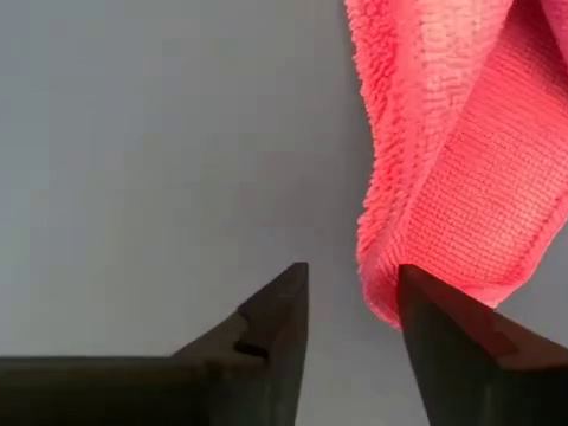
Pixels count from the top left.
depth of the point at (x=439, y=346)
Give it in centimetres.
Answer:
7.4 centimetres
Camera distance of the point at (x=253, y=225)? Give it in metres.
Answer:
0.144 metres
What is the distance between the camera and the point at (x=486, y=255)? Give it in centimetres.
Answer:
11.7 centimetres
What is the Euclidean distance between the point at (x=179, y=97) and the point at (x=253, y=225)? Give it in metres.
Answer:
0.056 metres
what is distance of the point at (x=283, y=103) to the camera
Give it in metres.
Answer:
0.141 metres
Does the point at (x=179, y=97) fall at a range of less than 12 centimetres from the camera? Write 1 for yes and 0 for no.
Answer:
0
